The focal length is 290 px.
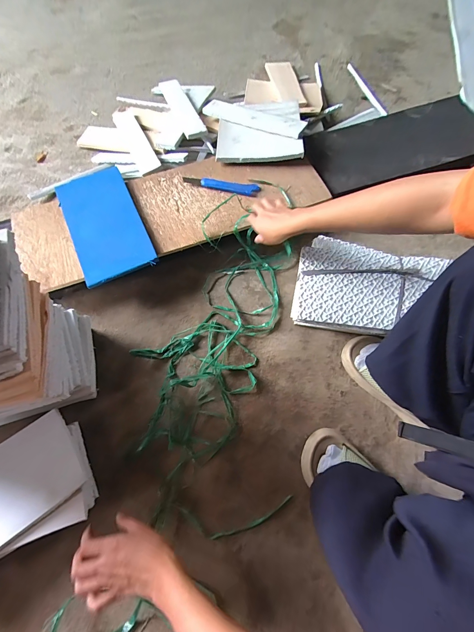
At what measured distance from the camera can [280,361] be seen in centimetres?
58.9

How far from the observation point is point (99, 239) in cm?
60.5

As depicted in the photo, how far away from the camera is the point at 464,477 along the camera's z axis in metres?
0.332

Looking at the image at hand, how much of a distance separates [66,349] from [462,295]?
0.559m

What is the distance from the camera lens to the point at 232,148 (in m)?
0.703

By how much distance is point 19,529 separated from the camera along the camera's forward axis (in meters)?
0.417

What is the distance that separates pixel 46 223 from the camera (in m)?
0.640

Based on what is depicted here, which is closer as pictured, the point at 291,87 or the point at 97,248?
the point at 97,248

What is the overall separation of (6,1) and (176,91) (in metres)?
0.905

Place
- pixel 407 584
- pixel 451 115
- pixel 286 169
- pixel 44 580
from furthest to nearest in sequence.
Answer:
pixel 451 115 → pixel 286 169 → pixel 44 580 → pixel 407 584

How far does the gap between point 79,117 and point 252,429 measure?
1.024 metres

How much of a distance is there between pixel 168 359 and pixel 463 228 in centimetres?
50.9

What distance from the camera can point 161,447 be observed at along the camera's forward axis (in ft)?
1.710

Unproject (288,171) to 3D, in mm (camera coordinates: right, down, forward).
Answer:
(124, -344, 679)

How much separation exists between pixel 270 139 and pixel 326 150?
0.151m

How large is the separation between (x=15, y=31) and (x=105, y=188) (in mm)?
930

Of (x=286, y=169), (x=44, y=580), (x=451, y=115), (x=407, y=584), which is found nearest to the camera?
(x=407, y=584)

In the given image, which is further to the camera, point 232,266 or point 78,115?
point 78,115

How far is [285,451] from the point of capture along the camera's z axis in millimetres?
523

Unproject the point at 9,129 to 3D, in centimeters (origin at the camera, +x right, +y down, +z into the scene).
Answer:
(-67.8, -55.8, 85.0)

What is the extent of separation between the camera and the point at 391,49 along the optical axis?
1.027 meters

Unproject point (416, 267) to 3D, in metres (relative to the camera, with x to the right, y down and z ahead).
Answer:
(0.338, -0.092, 0.537)
